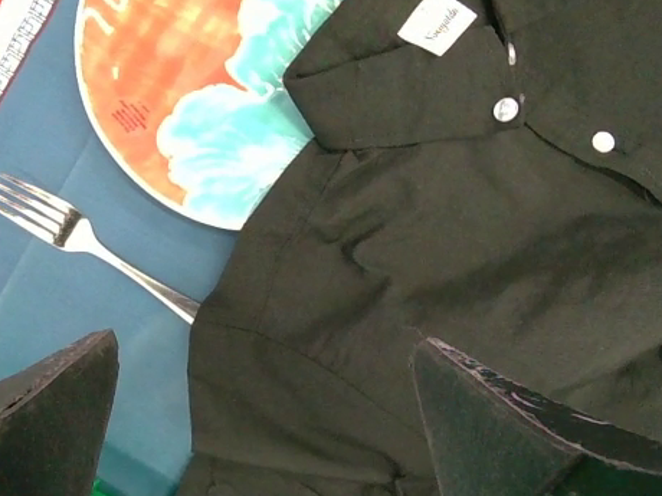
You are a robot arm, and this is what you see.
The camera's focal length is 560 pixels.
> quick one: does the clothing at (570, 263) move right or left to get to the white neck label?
left
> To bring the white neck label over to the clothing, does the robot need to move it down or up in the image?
down
